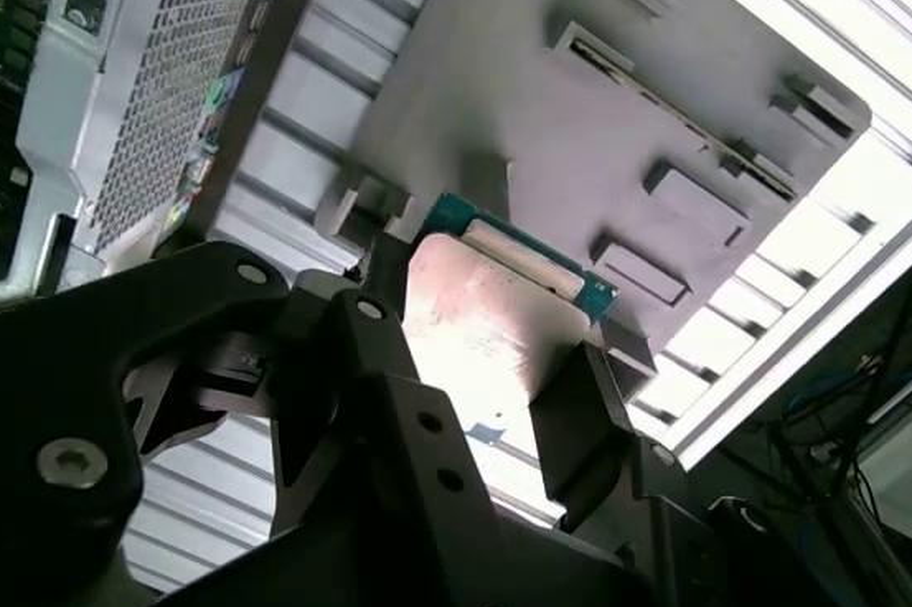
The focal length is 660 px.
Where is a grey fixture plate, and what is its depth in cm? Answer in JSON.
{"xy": [604, 165], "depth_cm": 34.2}
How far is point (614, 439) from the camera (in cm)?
13.1
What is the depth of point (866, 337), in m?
1.30
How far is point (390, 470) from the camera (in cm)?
8.1
